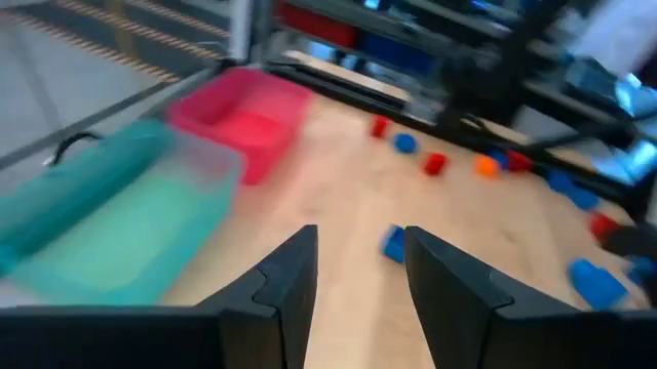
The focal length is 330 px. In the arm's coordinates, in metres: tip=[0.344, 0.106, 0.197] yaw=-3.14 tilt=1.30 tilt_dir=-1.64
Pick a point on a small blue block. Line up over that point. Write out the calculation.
Small blue block: at (395, 244)
Spot straight below the gripper: below the picture
Gap right in the picture ≈ 0.102 m
Gap up in the picture ≈ 0.184 m
Picture right, in the arm's axes = (cos(yaw), sin(yaw)) = (cos(-3.14), sin(-3.14)) = (-1.000, -0.002)
Picture up, in the arm's axes = (-sin(yaw), cos(yaw)) = (0.002, -1.000)
Move = gap right × picture right + gap up × picture up = 0.102 × (-1.000, -0.002) + 0.184 × (0.002, -1.000) = (-0.102, -0.184) m
Target = tip + move = (0.344, 0.106) + (-0.102, -0.184) = (0.242, -0.078) m
Distance to move = √((-0.102)² + (-0.184)²) = 0.210 m
Lined up already (within 0.02 m)? 0.210 ≥ 0.02, so no
